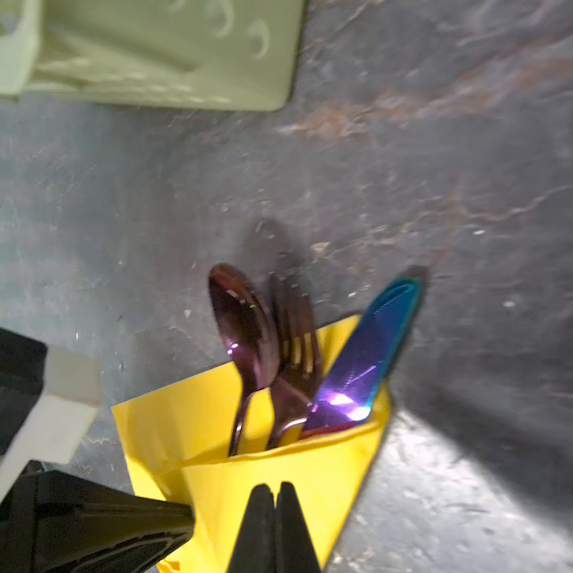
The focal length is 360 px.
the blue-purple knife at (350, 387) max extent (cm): 5.6
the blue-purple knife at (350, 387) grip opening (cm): 1.6
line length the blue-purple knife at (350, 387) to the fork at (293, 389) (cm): 2.6
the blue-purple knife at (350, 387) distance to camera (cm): 12.1
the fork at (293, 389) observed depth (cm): 13.9
